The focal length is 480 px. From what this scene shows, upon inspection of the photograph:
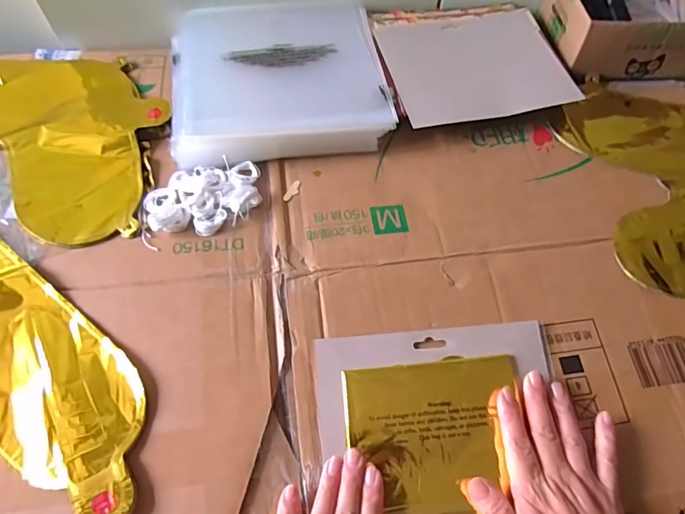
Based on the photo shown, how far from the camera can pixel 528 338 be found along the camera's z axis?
1.322 feet

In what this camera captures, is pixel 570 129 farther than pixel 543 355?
Yes

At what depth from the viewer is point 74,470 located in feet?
1.142

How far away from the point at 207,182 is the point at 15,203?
181mm

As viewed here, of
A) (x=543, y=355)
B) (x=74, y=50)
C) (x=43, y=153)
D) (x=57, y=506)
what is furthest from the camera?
(x=74, y=50)

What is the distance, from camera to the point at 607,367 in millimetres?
398

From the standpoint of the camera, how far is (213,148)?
472 millimetres

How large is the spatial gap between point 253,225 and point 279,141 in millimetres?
95

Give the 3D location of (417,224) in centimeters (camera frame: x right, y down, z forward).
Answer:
(7.3, -3.0, 46.2)

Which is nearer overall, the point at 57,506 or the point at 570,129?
the point at 57,506

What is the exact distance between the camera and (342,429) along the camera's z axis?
14.61 inches

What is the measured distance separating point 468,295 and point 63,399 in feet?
1.130

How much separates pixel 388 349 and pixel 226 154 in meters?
0.247

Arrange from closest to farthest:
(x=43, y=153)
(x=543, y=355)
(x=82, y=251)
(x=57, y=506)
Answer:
(x=57, y=506), (x=543, y=355), (x=82, y=251), (x=43, y=153)

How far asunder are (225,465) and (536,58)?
1.727 feet

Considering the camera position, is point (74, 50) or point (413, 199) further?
point (74, 50)

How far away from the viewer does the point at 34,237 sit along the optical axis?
0.448 metres

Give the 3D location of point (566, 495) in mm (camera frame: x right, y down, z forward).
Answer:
(160, 171, 327)

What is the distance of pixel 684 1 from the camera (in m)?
0.600

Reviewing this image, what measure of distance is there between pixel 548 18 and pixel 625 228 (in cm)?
31.3

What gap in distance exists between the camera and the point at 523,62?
54.3 cm

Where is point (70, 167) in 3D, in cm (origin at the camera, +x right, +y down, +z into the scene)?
(-26.7, -8.6, 48.5)

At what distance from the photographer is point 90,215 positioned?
1.519ft
